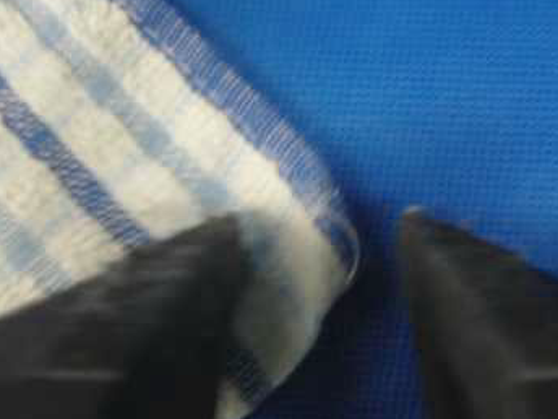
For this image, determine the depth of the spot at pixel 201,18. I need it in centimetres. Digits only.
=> 16.8
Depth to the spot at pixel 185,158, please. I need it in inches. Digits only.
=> 6.4
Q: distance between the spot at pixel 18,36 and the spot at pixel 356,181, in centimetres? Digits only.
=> 5.9
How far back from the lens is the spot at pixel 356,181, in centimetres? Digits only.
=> 16.1
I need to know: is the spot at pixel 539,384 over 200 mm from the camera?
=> No.
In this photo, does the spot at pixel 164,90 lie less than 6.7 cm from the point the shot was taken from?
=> No.
